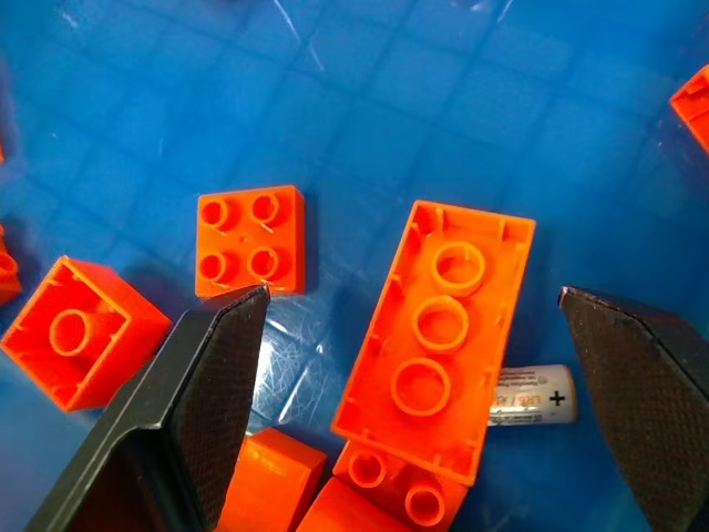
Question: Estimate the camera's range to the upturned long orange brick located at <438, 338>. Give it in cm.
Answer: 10.5 cm

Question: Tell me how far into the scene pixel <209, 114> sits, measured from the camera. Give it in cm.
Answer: 15.6 cm

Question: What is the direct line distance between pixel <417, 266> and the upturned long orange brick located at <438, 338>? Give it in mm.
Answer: 21 mm

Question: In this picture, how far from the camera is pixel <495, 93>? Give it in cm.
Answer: 13.8 cm

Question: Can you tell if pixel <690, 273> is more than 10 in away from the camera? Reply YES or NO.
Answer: NO

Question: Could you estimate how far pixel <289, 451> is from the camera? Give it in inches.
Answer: 4.3 in

